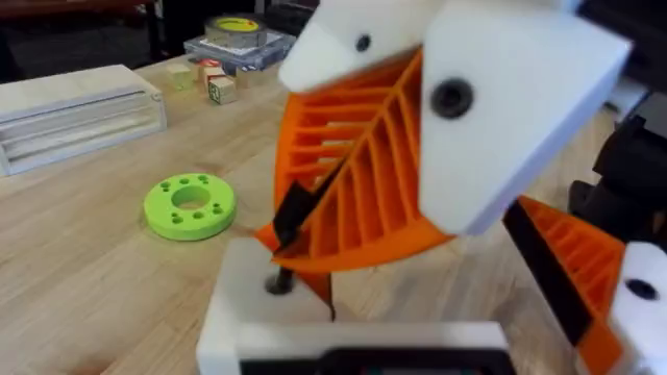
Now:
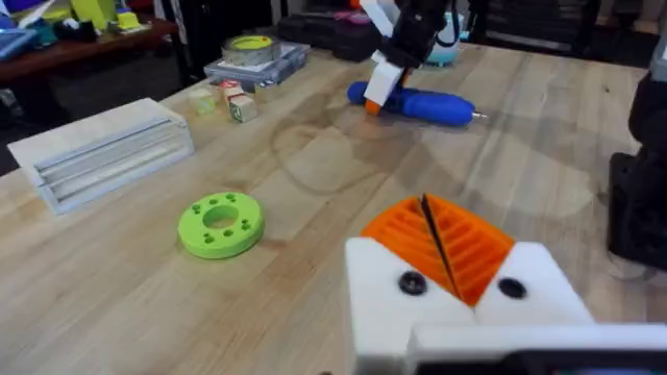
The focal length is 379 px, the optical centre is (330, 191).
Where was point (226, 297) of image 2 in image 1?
[190, 281]
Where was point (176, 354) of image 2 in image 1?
[131, 336]
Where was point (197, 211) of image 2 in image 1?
[166, 189]
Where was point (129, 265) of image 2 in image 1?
[86, 237]
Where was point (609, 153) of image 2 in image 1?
[569, 181]
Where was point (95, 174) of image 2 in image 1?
[55, 137]
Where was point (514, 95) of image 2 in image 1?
hidden
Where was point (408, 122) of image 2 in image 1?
hidden
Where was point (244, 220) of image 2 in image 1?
[216, 204]
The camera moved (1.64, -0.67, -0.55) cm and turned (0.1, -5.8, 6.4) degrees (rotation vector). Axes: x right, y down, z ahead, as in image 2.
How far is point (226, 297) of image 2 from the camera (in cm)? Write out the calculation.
Same point in image 1: (190, 281)
Lens distortion: small
Corrected for the turn = (190, 281) rotated by (-0.1, 5.8, -6.4) degrees = (243, 292)
Parallax in x = 243 - 226 = 17 px
Pixels from centre = 243 - 330 = -87 px
Depth = (focal length * move right - pixels from centre * move ahead) / parallax = (379 * 1.64 - (-87) * (-0.55)) / 17 = (621.56 - 47.85) / 17 = 573.71 / 17 = 33.7 cm
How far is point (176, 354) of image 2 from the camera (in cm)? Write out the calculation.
Same point in image 1: (131, 336)
Lens distortion: small
Corrected for the turn = (131, 336) rotated by (-0.1, 5.8, -6.4) degrees = (194, 349)
Parallax in x = 194 - 176 = 18 px
Pixels from centre = 194 - 330 = -136 px
Depth = (focal length * move right - pixels from centre * move ahead) / parallax = (379 * 1.64 - (-136) * (-0.55)) / 18 = (621.56 - 74.8) / 18 = 546.76 / 18 = 30.4 cm
